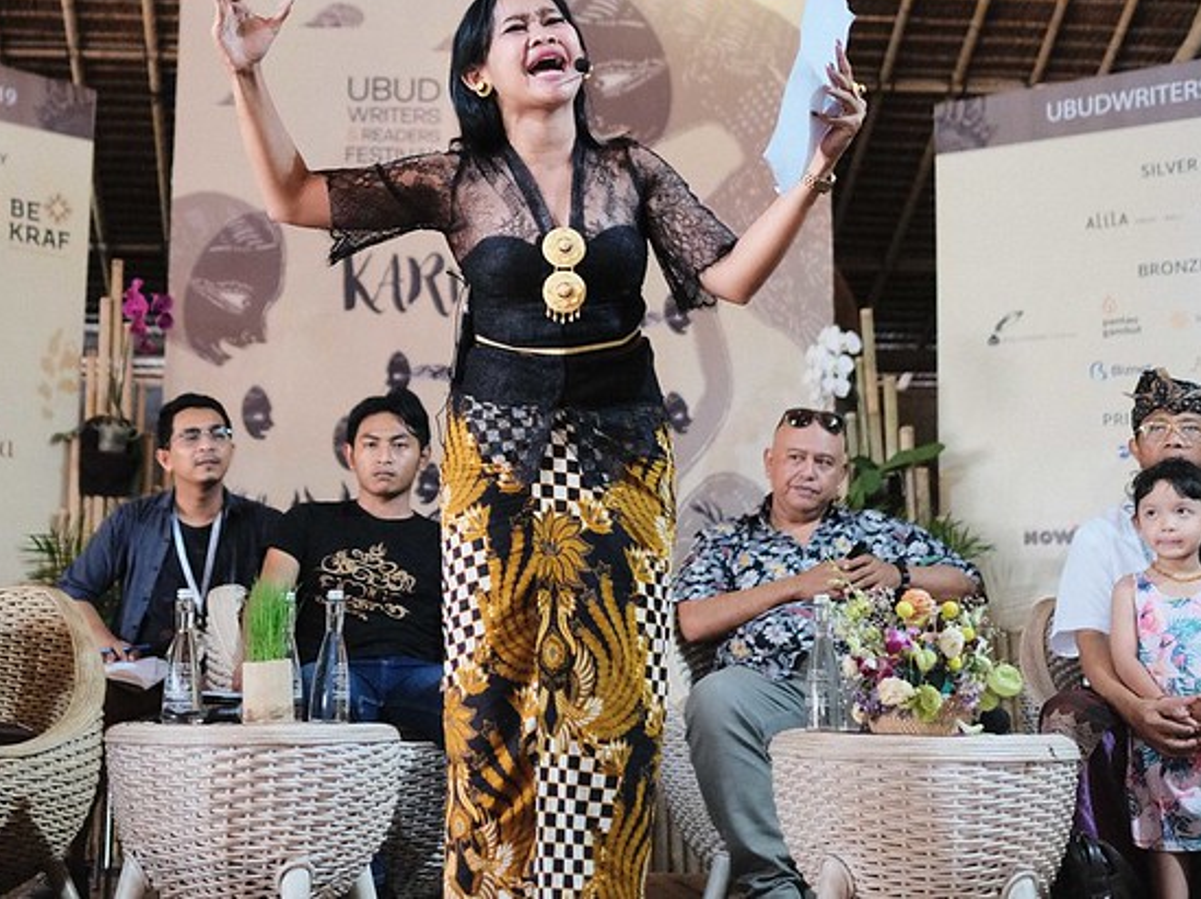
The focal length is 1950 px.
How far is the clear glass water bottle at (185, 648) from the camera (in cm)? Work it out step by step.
Edge pixels: (182, 589), (182, 723)
Actual size ≈ 24.0 cm
Size in the image = 723 - 589 = 134 px
Distance from the camera = focal length * actual size / size in the image = 1950 * 24.0 / 134 = 349.3 cm
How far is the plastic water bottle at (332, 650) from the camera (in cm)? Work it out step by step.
Edge pixels: (329, 589), (329, 722)
Actual size ≈ 24.1 cm
Size in the image = 722 - 589 = 133 px
Distance from the camera = focal length * actual size / size in the image = 1950 * 24.1 / 133 = 353.3 cm
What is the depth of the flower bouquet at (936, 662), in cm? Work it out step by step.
Edge pixels: (836, 668), (1017, 668)
Actual size ≈ 30.9 cm
Size in the image = 1017 - 836 = 181 px
Distance from the camera = focal length * actual size / size in the image = 1950 * 30.9 / 181 = 332.9 cm
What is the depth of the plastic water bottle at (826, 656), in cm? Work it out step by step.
Edge pixels: (824, 598), (829, 730)
Actual size ≈ 23.9 cm
Size in the image = sqrt((829 - 824)^2 + (730 - 598)^2) = 132 px
Distance from the camera = focal length * actual size / size in the image = 1950 * 23.9 / 132 = 353.1 cm
